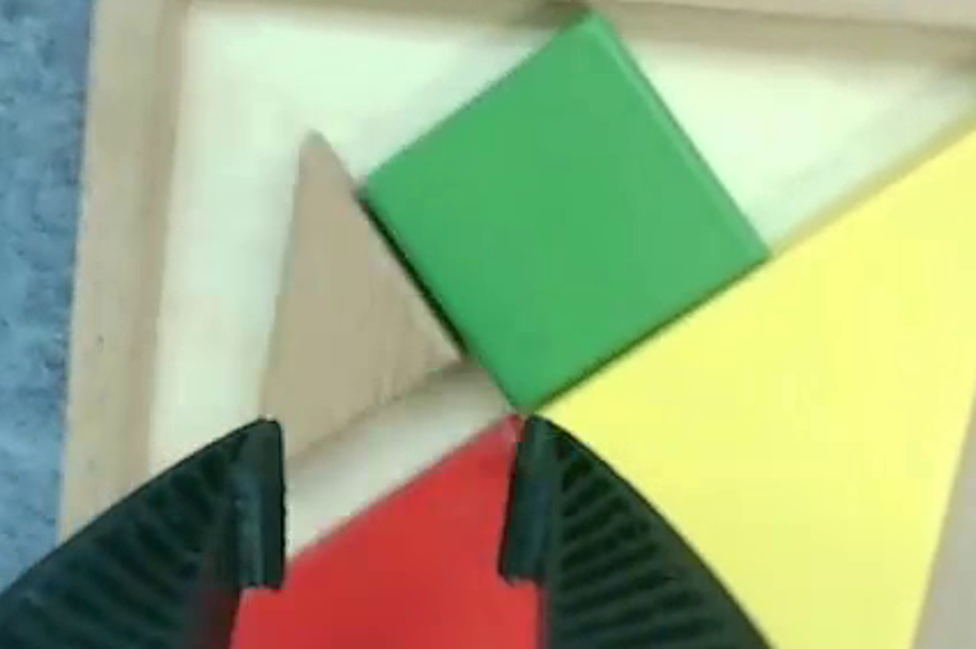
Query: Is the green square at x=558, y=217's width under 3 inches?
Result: Yep
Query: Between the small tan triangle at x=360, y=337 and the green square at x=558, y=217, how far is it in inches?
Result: The distance is about 1.1 inches.
